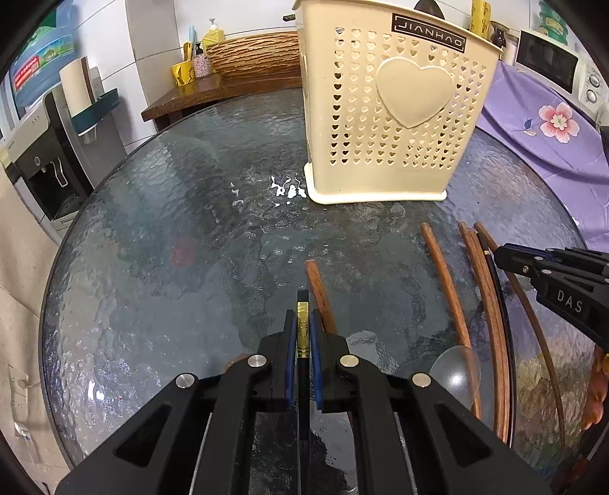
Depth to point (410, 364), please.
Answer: 11.4 cm
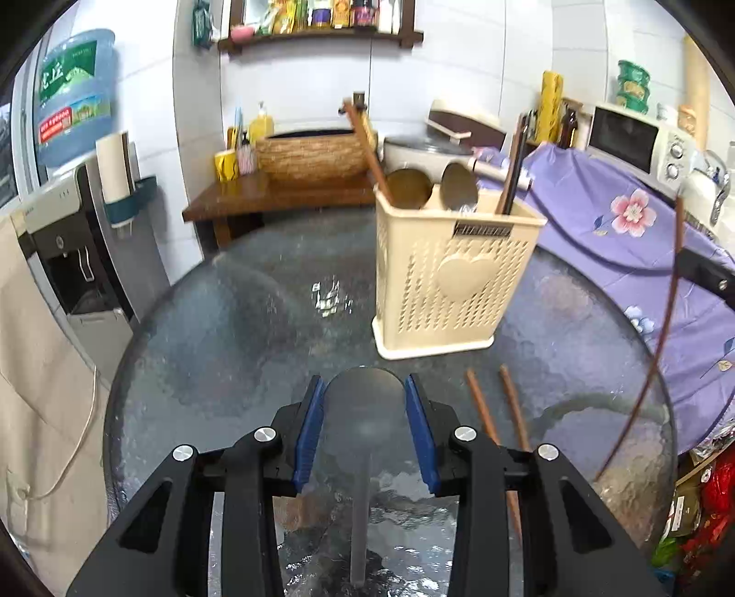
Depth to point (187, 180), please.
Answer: 65.5 cm
